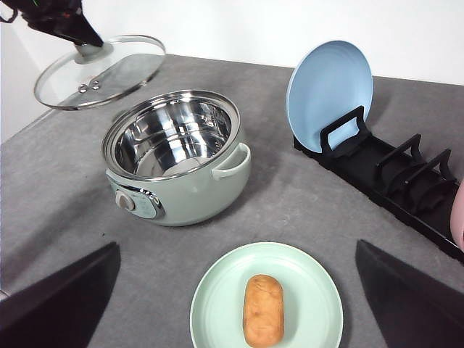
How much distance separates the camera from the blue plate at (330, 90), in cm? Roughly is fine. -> 62 centimeters
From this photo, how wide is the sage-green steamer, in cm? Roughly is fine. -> 22 centimeters
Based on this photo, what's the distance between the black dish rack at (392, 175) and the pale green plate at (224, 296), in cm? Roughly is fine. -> 35 centimeters
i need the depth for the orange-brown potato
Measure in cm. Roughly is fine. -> 40 centimeters
